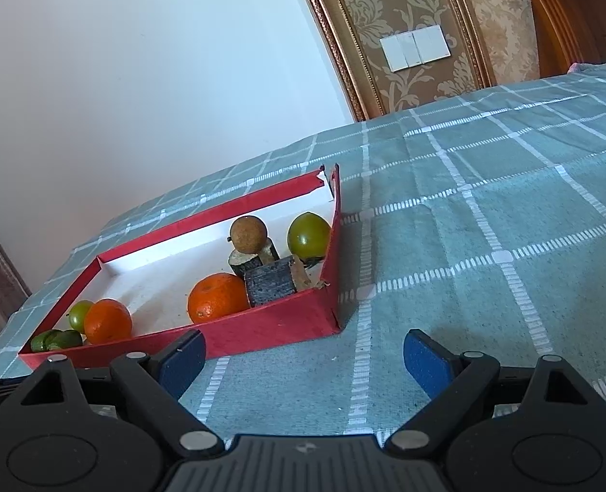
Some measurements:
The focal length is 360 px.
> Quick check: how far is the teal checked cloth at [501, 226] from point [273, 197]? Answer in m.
About 0.223 metres
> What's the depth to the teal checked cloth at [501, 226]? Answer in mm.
About 223 millimetres
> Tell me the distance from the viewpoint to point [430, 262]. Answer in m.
About 0.223 metres
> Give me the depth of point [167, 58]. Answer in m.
About 0.808 metres
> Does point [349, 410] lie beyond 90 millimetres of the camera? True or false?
True
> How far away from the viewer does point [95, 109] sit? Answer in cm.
About 83.4 centimetres
